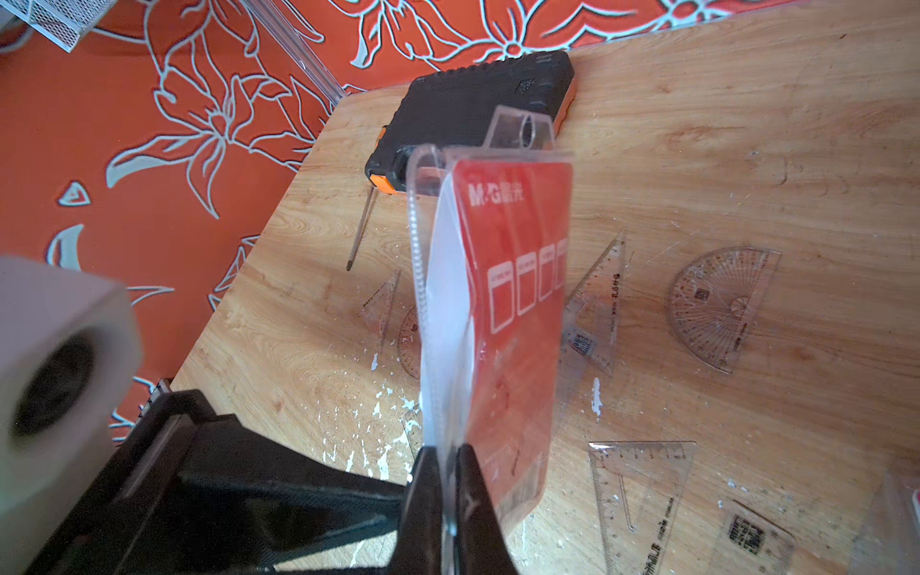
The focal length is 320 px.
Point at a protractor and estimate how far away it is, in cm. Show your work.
Location: (721, 308)
Edges: (691, 352), (736, 246)
Apparent size = √((736 − 691)² + (352 − 246)²) = 115 px
True size ≈ 9.1 cm
Distance = focal length × true size / apparent size = 320 × 9.1 / 115 = 25.3 cm
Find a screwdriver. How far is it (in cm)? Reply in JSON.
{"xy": [360, 234], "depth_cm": 52.9}
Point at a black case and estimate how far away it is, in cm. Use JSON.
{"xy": [478, 99], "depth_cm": 42.3}
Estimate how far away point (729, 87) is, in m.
0.322
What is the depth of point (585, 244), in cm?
33.0
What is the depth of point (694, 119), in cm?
32.7
